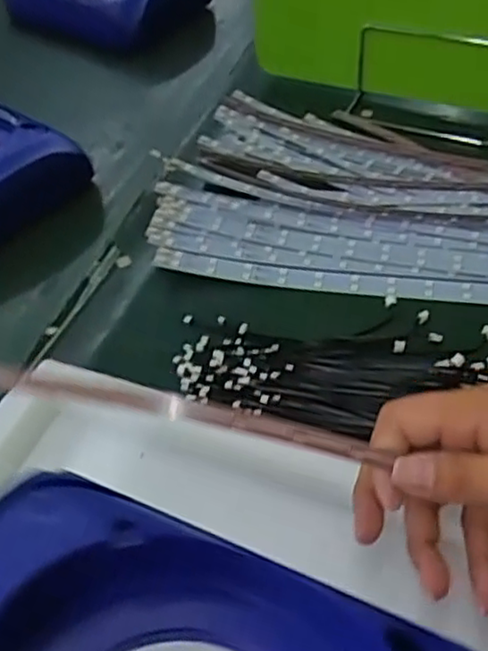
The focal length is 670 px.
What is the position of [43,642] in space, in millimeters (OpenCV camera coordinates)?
(-73, 116, 255)

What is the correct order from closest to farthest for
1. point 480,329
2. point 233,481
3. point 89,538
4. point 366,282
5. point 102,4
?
point 89,538 → point 233,481 → point 480,329 → point 366,282 → point 102,4

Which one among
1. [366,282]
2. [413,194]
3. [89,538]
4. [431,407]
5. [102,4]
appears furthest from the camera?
[102,4]

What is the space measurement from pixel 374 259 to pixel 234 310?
0.122 meters

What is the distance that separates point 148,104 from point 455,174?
0.457m

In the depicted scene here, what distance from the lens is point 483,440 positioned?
29.5cm

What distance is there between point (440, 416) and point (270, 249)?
0.894ft

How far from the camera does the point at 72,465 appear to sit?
404 mm

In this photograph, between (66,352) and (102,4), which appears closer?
(66,352)

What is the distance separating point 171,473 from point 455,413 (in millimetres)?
184

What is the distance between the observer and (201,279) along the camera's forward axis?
0.525m

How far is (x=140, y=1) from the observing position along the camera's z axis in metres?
0.831

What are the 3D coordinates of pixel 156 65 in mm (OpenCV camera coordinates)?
(-119, -354, 914)

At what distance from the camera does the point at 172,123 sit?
0.875m

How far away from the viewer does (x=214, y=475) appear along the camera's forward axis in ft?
1.347

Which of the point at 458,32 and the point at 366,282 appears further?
the point at 458,32

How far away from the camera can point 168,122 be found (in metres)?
0.879

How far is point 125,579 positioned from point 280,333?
9.70 inches

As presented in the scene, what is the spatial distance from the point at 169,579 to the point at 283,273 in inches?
11.75

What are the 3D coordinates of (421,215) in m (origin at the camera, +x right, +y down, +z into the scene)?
(0.148, -0.092, 0.554)

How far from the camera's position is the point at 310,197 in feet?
1.912

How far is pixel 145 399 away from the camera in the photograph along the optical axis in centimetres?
31.5
